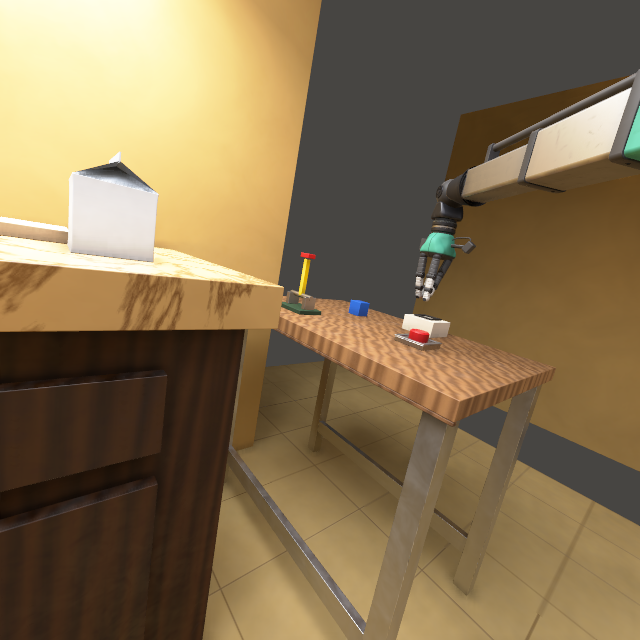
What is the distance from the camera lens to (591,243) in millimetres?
2240

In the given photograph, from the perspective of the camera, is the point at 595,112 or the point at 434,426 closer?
the point at 595,112

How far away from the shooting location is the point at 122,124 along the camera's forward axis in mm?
926

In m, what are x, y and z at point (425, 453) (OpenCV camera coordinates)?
(0.191, 0.242, 0.564)

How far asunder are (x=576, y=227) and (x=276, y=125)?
2.343 m

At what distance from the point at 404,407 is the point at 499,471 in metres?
1.439

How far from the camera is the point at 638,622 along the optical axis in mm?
1034

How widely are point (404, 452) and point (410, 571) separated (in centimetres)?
122.8

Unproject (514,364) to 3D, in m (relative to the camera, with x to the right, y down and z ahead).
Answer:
(0.522, 0.119, 0.833)

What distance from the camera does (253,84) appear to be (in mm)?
1127

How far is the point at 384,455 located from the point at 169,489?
53.55 inches

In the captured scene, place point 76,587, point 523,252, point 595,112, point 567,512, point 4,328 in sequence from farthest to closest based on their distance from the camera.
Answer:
point 523,252
point 567,512
point 76,587
point 595,112
point 4,328

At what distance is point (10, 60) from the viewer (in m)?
0.761

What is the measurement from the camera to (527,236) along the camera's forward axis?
100.09 inches

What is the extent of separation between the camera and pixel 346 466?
155.4 centimetres

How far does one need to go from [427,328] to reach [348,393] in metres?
1.549

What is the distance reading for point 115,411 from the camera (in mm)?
459

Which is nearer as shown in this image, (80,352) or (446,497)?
(80,352)

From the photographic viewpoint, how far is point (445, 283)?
306.8 centimetres

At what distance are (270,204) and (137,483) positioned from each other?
3.550 feet

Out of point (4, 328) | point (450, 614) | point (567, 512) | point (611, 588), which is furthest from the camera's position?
point (567, 512)

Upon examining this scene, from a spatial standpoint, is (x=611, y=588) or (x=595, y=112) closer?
(x=595, y=112)

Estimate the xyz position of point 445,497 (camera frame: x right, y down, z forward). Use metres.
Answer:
(0.591, 0.836, 1.463)
